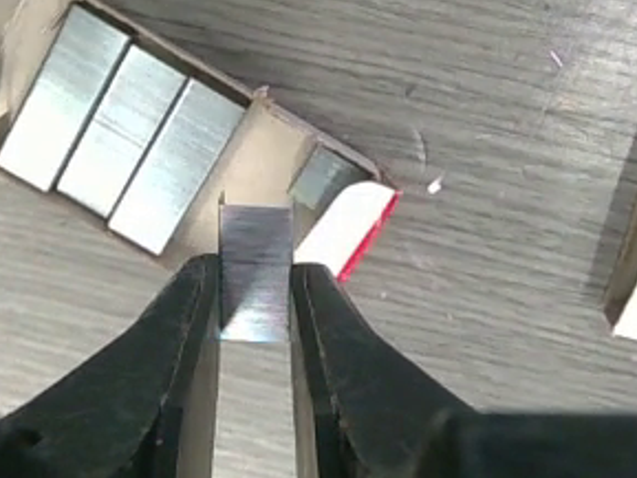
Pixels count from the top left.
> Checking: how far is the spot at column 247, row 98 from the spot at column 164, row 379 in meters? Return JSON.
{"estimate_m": 0.084}
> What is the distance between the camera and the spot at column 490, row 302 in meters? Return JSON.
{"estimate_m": 0.182}
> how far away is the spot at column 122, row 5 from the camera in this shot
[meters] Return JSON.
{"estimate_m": 0.162}
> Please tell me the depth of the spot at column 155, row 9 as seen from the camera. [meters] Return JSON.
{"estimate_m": 0.162}
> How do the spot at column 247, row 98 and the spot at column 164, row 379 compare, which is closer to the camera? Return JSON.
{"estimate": "spot at column 164, row 379"}
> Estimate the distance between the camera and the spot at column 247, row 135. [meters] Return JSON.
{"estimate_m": 0.167}
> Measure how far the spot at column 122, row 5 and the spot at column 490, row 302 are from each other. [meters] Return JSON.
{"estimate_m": 0.095}
